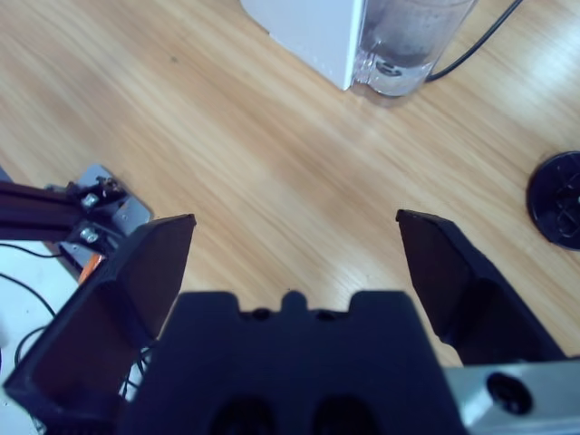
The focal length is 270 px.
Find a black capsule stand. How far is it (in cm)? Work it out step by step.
Position in the image: (560, 199)
Edges: (553, 156), (553, 243)
Span in pixels = 243 - 156 = 87 px
True span ≈ 9.6 cm
Depth = focal length × true span / span in pixels = 270 × 9.6 / 87 = 29.8 cm
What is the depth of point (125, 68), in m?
0.360
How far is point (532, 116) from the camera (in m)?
0.303
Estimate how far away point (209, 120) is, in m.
0.342
